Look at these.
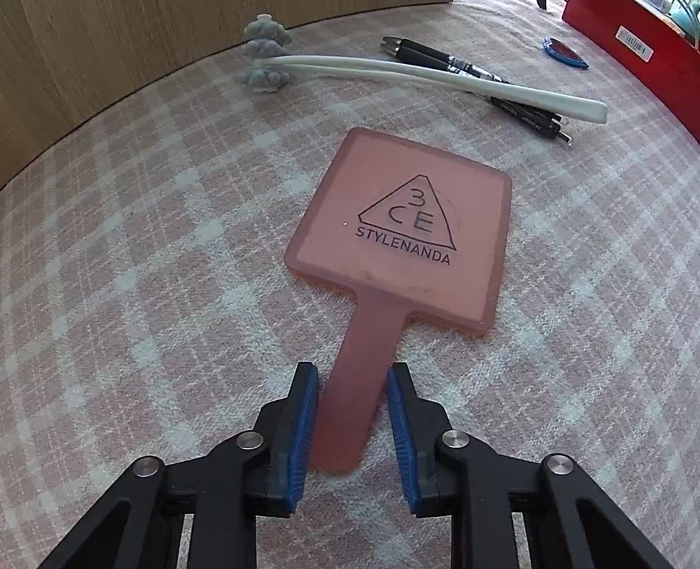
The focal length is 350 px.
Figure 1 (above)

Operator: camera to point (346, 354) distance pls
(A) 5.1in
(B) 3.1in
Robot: A
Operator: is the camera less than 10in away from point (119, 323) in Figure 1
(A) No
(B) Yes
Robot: B
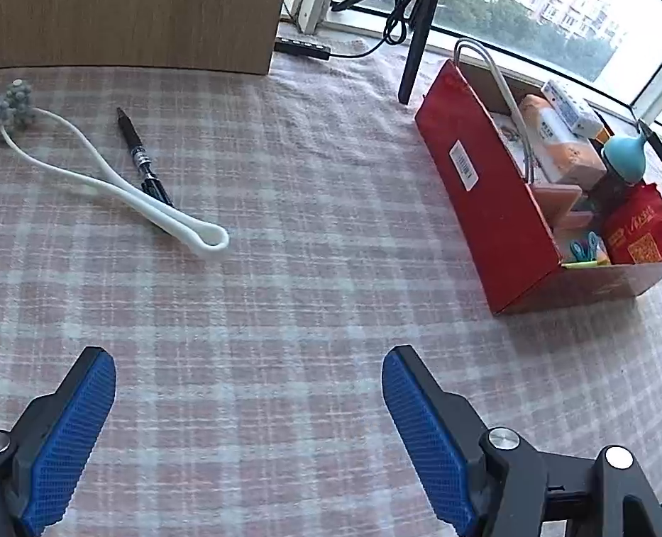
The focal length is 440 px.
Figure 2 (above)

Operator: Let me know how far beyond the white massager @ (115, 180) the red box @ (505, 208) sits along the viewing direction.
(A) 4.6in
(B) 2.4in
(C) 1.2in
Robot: B
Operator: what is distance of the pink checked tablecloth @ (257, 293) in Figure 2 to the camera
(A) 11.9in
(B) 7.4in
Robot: A
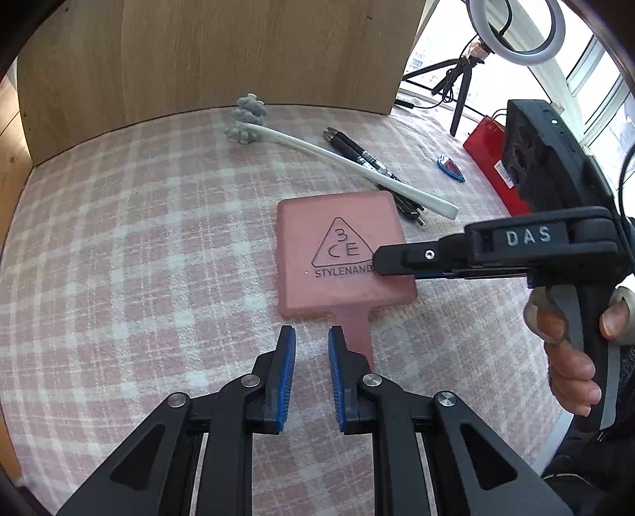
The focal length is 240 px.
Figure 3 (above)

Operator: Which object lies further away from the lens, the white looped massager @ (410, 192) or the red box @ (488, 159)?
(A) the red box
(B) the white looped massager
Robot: A
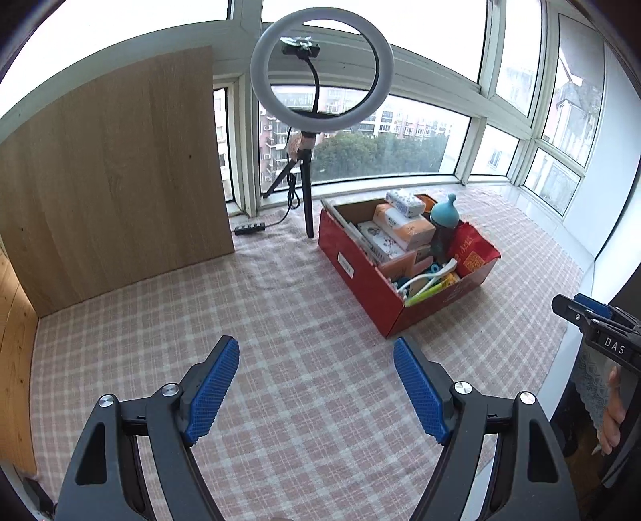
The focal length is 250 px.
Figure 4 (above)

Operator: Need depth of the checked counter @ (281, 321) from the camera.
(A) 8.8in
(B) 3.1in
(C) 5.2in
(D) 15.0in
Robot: D
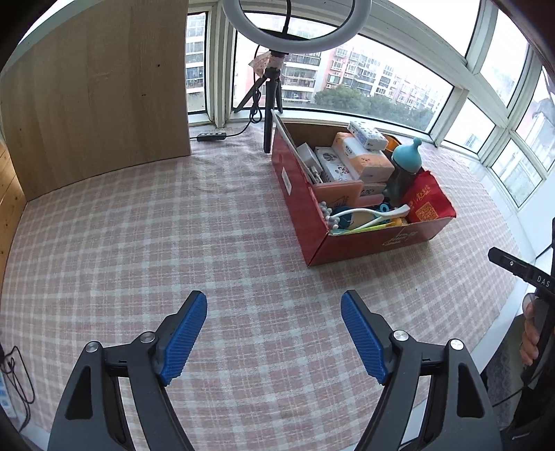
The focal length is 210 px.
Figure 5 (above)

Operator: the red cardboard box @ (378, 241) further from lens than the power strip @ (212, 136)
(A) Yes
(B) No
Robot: B
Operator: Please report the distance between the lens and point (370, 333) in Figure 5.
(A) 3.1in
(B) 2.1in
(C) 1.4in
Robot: A
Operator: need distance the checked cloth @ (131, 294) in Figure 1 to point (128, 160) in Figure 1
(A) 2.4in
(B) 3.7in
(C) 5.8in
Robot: B
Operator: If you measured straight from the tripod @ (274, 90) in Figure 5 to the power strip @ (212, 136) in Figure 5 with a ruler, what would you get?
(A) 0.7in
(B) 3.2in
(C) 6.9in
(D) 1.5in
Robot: C
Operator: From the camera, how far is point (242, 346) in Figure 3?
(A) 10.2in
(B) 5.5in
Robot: B
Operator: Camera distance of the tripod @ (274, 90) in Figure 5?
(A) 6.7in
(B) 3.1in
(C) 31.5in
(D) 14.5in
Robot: D
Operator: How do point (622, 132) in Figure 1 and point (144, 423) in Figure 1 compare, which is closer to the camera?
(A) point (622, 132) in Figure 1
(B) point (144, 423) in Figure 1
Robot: B
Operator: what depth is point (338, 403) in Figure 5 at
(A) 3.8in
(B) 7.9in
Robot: B
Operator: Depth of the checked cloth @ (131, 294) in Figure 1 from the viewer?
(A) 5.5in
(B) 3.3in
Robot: A
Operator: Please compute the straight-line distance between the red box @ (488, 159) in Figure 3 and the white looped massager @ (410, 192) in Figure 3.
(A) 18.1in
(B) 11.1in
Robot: B
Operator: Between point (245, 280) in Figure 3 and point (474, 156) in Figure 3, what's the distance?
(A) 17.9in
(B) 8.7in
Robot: A
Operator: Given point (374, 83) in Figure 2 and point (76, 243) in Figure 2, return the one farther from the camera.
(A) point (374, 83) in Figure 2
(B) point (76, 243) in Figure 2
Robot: A
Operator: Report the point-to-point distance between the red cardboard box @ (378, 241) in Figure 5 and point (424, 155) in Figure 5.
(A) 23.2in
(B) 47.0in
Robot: A
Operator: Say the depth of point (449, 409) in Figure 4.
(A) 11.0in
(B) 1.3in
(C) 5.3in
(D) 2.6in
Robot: D
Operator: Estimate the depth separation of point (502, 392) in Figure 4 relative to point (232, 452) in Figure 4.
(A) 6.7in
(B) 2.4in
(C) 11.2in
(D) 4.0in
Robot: B
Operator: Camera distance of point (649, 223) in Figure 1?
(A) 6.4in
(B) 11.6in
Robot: A
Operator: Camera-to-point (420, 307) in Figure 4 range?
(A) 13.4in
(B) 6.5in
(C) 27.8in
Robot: A
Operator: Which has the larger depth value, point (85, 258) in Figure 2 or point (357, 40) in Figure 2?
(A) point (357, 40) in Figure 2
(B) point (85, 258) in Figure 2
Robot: A
